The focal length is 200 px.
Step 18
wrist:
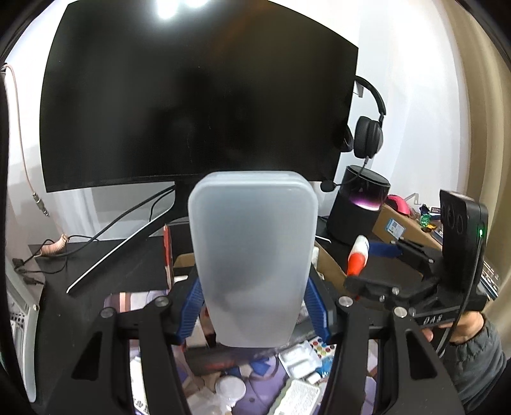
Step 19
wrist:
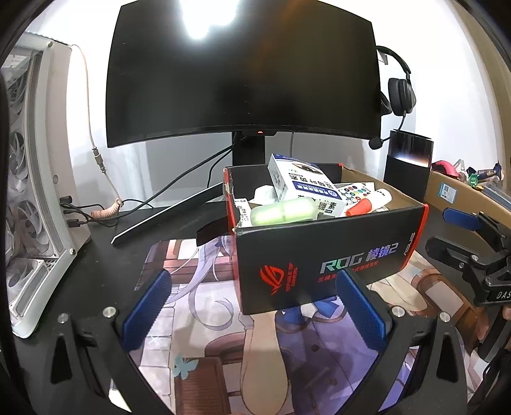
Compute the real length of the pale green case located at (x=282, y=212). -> Approximately 5.4 cm
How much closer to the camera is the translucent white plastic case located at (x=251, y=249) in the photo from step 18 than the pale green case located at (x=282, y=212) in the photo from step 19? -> 6.1 cm
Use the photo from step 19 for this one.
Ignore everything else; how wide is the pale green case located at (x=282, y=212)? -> Approximately 1.8 cm
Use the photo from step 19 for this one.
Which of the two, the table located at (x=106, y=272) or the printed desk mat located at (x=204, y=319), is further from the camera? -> The table
